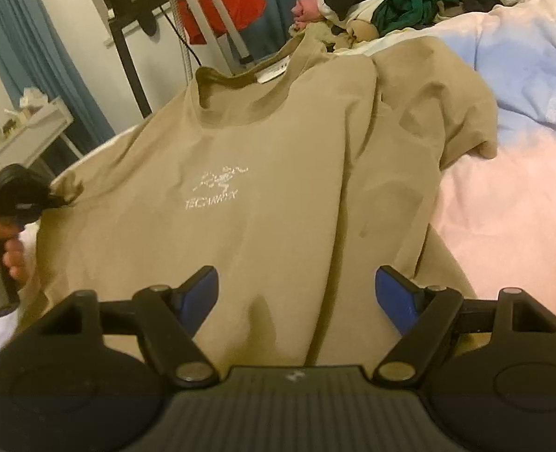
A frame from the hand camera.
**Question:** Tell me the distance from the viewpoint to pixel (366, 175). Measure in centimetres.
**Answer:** 23

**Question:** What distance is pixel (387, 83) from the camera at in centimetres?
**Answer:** 28

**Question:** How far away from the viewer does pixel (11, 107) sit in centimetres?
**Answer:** 143

